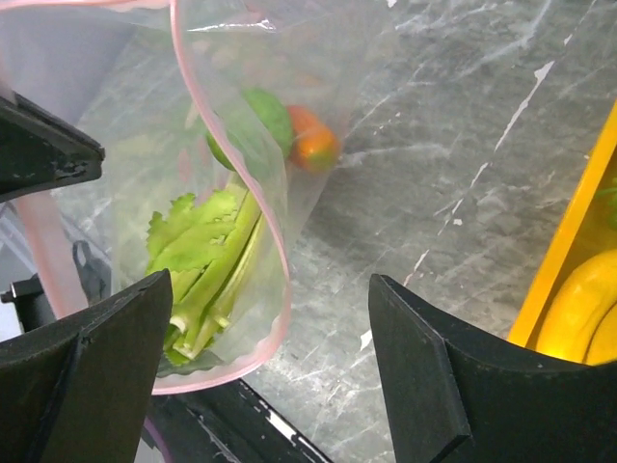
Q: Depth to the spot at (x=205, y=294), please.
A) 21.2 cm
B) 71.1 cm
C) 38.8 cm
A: A)
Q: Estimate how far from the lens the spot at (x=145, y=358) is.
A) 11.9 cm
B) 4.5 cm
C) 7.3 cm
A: A)
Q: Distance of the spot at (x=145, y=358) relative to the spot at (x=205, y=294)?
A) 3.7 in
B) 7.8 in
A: A)
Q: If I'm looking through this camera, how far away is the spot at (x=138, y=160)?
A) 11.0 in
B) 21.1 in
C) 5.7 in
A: B)
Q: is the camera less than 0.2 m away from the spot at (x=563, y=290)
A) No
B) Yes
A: A)
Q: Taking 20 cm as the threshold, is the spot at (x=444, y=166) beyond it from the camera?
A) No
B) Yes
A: B)
